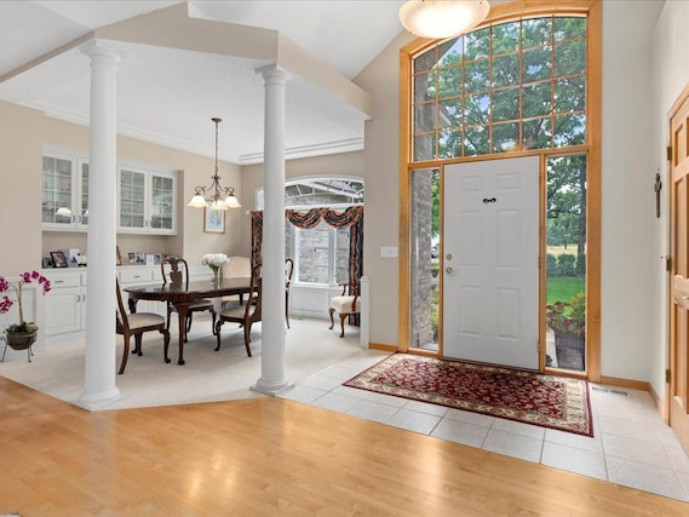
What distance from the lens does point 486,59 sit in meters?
4.16

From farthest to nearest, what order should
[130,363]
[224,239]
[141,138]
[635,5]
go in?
[224,239] → [141,138] → [130,363] → [635,5]

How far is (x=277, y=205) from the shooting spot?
330cm

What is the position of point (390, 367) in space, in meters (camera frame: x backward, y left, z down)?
(-3.97, -0.45, 1.06)

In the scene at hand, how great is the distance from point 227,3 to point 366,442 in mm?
3330

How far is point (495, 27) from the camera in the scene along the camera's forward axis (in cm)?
413

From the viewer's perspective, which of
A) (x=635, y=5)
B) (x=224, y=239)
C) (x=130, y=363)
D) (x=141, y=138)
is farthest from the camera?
(x=224, y=239)

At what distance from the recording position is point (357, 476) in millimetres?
2120

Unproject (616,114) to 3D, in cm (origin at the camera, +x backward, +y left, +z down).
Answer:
(-350, -234, -124)

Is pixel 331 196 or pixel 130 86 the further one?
pixel 331 196

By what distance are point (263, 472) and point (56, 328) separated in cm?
402

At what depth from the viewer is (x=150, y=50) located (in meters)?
3.06

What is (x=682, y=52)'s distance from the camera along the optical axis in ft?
8.23

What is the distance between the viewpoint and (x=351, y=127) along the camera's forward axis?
5.17 metres

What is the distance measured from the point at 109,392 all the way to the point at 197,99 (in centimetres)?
294

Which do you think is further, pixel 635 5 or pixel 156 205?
pixel 156 205

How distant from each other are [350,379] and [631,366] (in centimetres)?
240

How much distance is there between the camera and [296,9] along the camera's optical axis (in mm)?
3405

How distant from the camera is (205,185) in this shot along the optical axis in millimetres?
6869

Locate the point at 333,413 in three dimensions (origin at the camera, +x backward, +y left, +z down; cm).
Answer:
(-291, 8, 111)

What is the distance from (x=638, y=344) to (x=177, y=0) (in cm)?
454

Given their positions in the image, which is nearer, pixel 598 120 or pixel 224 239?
pixel 598 120

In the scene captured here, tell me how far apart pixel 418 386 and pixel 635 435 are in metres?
1.49
